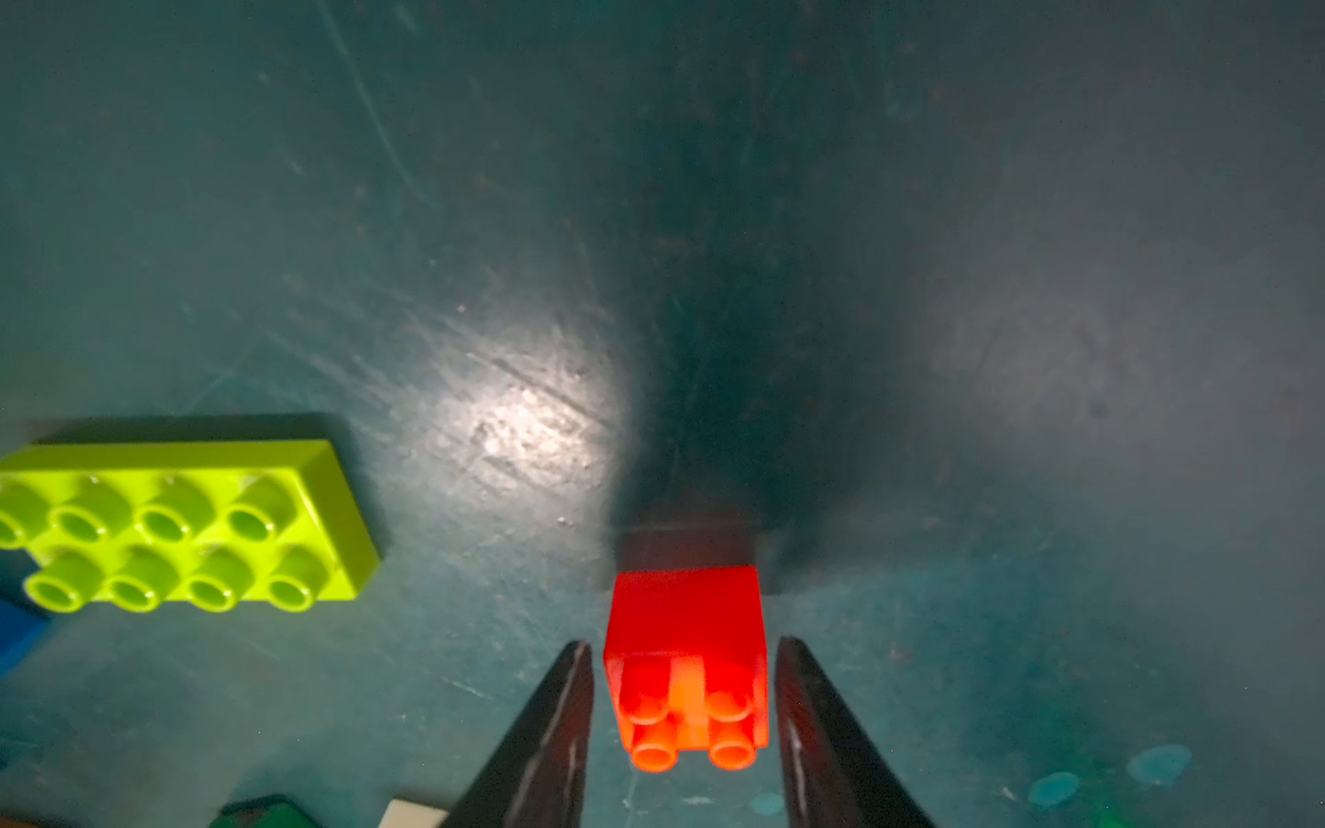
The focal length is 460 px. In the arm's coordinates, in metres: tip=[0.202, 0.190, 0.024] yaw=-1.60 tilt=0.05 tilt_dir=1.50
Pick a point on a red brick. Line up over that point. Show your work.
Red brick: at (685, 609)
Going straight down, the gripper lands at: (672, 673)
Offset right in the picture ≈ 0.003 m
Offset up in the picture ≈ 0.012 m
Picture right, in the arm's axes = (cos(yaw), sin(yaw)) = (cos(-1.60), sin(-1.60)) = (-0.029, -1.000)
Picture up, in the arm's axes = (-sin(yaw), cos(yaw)) = (1.000, -0.029)
Move = offset right × picture right + offset up × picture up = 0.003 × (-0.029, -1.000) + 0.012 × (1.000, -0.029) = (0.012, -0.003) m
New position = tip + move = (0.202, 0.190) + (0.012, -0.003) = (0.214, 0.187) m
Distance to move = √(0.012² + (-0.003)²) = 0.012 m
Lined up before moving (within 0.02 m)? 0.012 < 0.02, so yes
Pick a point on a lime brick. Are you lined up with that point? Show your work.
Lime brick: at (180, 523)
Going straight down, the gripper lands at: (672, 673)
Offset right in the picture ≈ -0.089 m
Offset up in the picture ≈ 0.033 m
Picture right, in the arm's axes = (cos(yaw), sin(yaw)) = (cos(-1.60), sin(-1.60)) = (-0.029, -1.000)
Picture up, in the arm's axes = (-sin(yaw), cos(yaw)) = (1.000, -0.029)
Move = offset right × picture right + offset up × picture up = -0.089 × (-0.029, -1.000) + 0.033 × (1.000, -0.029) = (0.036, 0.088) m
New position = tip + move = (0.202, 0.190) + (0.036, 0.088) = (0.238, 0.278) m
Distance to move = √(0.036² + 0.088²) = 0.095 m
Lined up (within 0.02 m)? 0.095 ≥ 0.02, so no
